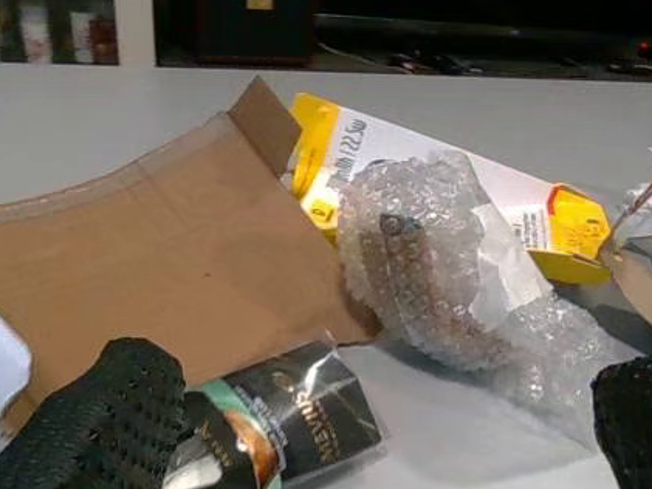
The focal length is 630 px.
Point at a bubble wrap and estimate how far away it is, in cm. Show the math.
Pixel: (445, 274)
Edge pixels: (421, 351), (530, 257)
Size in the image = sqrt((530 - 421)**2 + (351 - 257)**2) = 144 px
Physical size ~ 5.6 cm
Distance = focal length * physical size / size in the image = 630 * 5.6 / 144 = 24.5 cm
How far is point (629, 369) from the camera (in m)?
0.090
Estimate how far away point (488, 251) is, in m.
0.233
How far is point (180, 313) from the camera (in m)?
0.265
